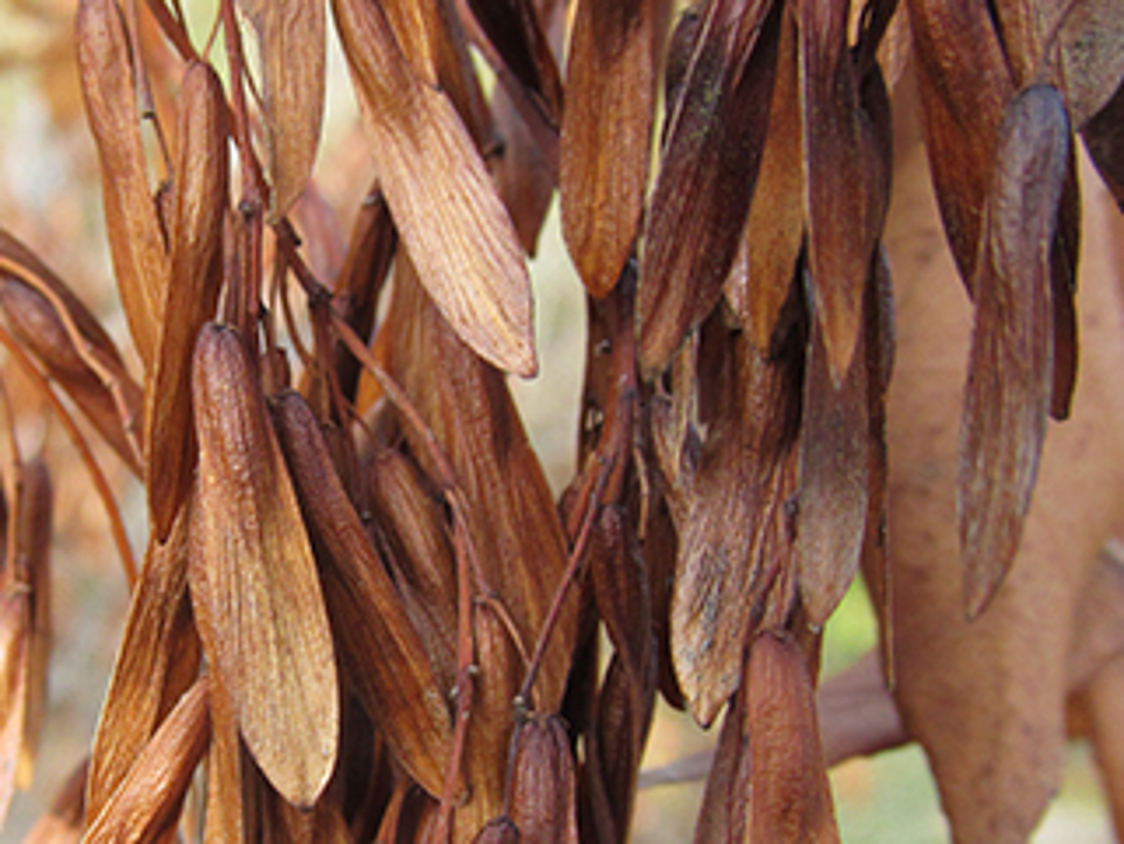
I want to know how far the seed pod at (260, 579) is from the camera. Its depth is about 13.8 cm.
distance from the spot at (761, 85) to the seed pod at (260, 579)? It comes to 4.6 cm.
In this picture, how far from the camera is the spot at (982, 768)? Somewhere near 18.2 cm.
